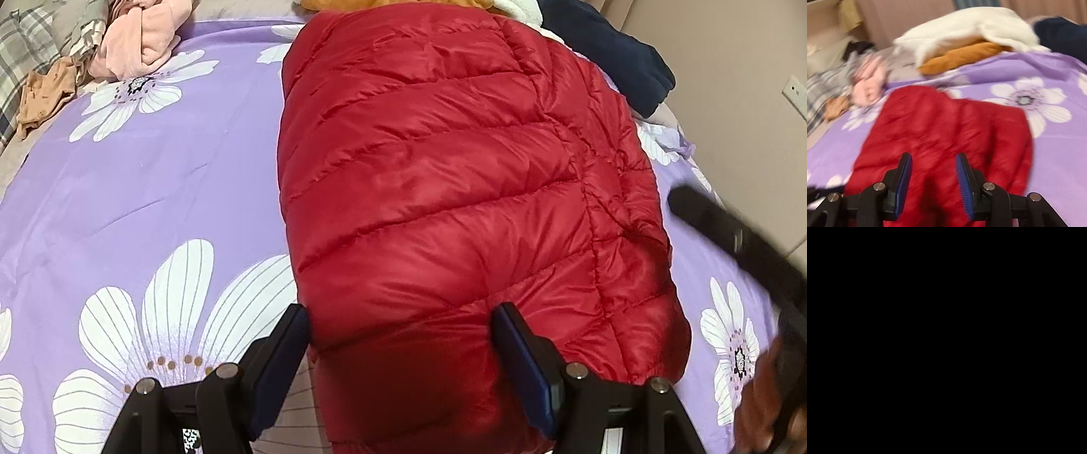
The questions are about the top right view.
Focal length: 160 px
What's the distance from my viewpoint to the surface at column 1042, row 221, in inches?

about 1.9 inches

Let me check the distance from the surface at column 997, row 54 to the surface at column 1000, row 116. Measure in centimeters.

about 32.2 centimeters

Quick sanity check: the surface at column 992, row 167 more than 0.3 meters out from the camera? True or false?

false

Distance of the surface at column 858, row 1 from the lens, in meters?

about 1.160 meters

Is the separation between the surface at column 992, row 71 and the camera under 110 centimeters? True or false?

true

